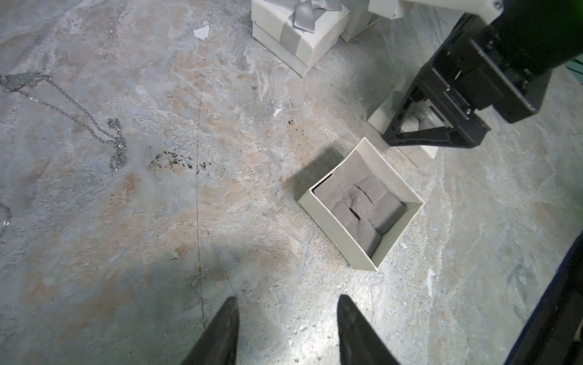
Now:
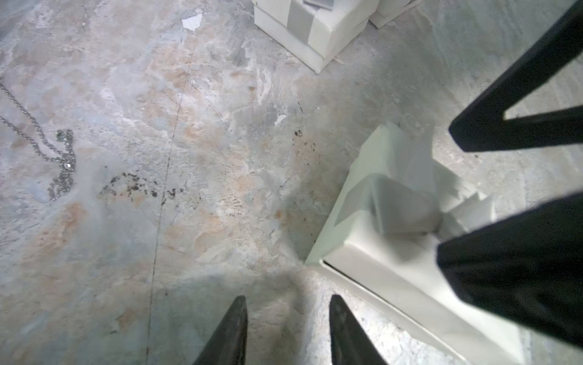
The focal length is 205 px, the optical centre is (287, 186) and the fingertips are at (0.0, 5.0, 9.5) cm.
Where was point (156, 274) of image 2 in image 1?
[199, 220]
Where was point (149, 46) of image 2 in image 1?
[169, 52]
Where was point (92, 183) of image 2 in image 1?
[141, 159]
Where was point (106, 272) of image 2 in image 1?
[163, 220]
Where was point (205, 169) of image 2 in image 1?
[226, 148]
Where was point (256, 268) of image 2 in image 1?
[268, 215]
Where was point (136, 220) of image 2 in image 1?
[179, 185]
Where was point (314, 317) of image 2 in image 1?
[309, 244]
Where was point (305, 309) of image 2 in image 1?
[303, 239]
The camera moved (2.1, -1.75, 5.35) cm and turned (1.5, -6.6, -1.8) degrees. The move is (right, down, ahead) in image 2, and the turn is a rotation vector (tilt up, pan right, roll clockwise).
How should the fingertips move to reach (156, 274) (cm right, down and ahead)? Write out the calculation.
Same point in image 1: (199, 220)
Lens distortion: small
Without the rotation = (199, 220) rotated by (-1.5, 6.6, 1.8) degrees = (224, 222)
Parallax in x = 224 - 156 = 68 px
Pixels from centre = 224 - 287 = -63 px
Depth = (focal length * move right - pixels from centre * move ahead) / parallax = (205 * 2.1 - (-63) * 5.35) / 68 = (430.5 - (-337.05)) / 68 = 767.55 / 68 = 11.3 cm
Right of the camera ~ -7.2 cm
Down from the camera ~ 4.5 cm
From the fingertips = (right, down, depth) - fingertips = (-7.2, 4.5, 11.3) - (0.0, 5.0, 9.5) = (-7.2, -0.5, 1.8) cm
Would closing now pinch that exact spot? no
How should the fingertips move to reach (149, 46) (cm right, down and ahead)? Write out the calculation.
Same point in image 1: (169, 52)
Lens distortion: small
Without the rotation = (169, 52) rotated by (-1.5, 6.6, 1.8) degrees = (204, 64)
Parallax in x = 204 - 149 = 55 px
Pixels from centre = 204 - 287 = -83 px
Depth = (focal length * move right - pixels from centre * move ahead) / parallax = (205 * 2.1 - (-83) * 5.35) / 55 = (430.5 - (-444.05)) / 55 = 874.55 / 55 = 15.9 cm
Right of the camera ~ -10.8 cm
Down from the camera ~ -10.2 cm
From the fingertips = (right, down, depth) - fingertips = (-10.8, -10.2, 15.9) - (0.0, 5.0, 9.5) = (-10.8, -15.2, 6.4) cm
Would closing now pinch that exact spot? no
